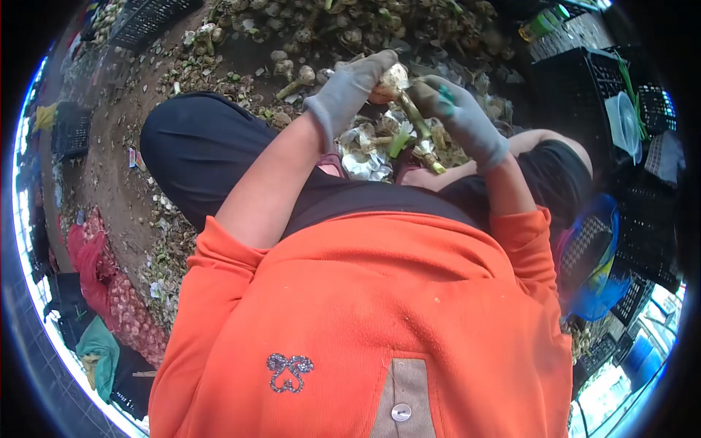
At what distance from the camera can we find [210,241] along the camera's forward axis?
0.691 feet

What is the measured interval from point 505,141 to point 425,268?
0.623ft

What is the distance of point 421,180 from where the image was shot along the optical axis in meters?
0.46

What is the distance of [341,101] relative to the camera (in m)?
0.20

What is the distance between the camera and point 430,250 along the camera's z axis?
6.78 inches

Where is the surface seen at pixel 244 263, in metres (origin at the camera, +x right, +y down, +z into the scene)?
(-0.110, 0.039, 0.223)

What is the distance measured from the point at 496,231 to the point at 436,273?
6.03 inches

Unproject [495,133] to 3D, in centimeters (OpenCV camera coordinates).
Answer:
(16.9, -10.6, 20.0)

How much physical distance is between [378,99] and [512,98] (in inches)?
26.08

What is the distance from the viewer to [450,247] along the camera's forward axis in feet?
0.58

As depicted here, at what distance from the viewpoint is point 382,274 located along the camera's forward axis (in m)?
0.15

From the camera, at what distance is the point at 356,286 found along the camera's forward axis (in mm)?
137

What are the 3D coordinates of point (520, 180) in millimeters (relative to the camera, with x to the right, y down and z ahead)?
(206, -56, 207)

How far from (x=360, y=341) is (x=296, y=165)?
18.2 cm

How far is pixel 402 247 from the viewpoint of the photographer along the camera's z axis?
0.17 metres

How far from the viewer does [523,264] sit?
0.706 ft
